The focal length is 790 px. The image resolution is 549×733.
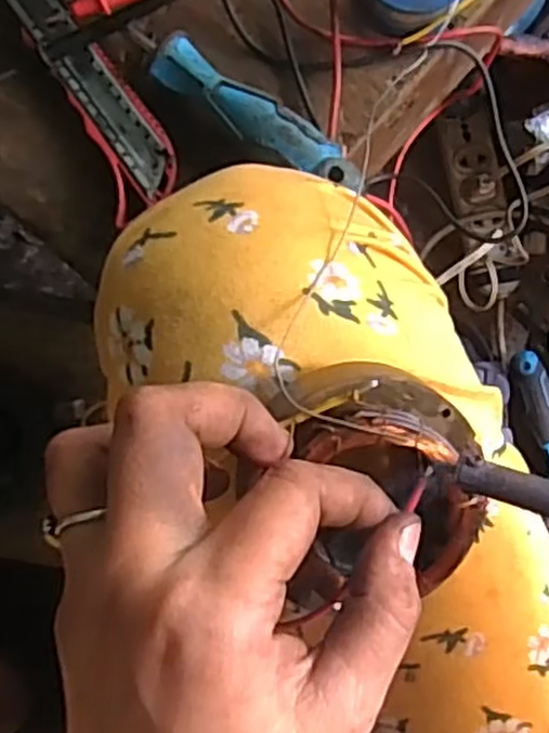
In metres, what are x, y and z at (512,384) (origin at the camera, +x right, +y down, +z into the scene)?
(0.204, 0.016, 0.652)

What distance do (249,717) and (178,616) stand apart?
0.098ft

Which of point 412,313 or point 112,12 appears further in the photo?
point 112,12

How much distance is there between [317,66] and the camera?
38.6 centimetres

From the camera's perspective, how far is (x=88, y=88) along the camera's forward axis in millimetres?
390

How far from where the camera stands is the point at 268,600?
0.193 metres

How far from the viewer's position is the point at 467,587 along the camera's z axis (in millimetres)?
296

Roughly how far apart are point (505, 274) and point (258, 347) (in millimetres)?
453

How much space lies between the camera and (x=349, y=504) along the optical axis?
0.709 ft

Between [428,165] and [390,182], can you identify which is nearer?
[390,182]

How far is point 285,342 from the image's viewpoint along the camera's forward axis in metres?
0.267

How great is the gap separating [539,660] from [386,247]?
17.7cm

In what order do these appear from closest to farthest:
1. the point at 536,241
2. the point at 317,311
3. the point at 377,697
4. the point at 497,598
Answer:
the point at 377,697, the point at 317,311, the point at 497,598, the point at 536,241

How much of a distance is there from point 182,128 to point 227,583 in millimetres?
284

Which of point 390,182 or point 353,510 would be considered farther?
point 390,182

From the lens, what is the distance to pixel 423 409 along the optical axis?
24.4cm

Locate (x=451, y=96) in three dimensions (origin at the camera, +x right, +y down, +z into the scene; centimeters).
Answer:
(11.4, -17.4, 49.0)

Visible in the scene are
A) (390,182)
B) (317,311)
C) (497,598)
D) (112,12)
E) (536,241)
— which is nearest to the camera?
(317,311)

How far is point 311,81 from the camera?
386mm

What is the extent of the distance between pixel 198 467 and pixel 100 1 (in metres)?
0.254

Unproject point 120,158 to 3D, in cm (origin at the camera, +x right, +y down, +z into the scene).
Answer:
(-6.9, -9.7, 37.8)

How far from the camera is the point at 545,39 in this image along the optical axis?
55.6cm

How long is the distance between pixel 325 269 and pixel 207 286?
0.132ft
